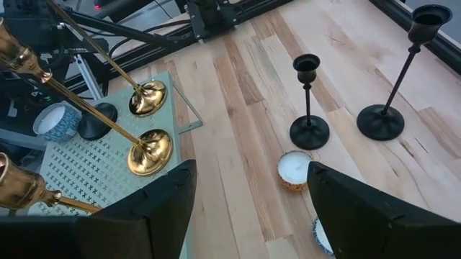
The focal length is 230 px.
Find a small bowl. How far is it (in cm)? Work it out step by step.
Position in the image: (58, 119)
Opposite edges: (48, 140), (66, 105)
Span in the image = √((66 − 48)² + (140 − 105)²) = 39 px
True span ≈ 6.0 cm
Depth = focal length × true span / span in the image = 230 × 6.0 / 39 = 35.4 cm
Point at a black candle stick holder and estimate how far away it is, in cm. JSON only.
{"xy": [310, 129], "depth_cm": 40.7}
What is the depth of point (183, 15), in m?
0.751
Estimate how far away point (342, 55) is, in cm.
48.7
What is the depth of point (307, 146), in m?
0.400
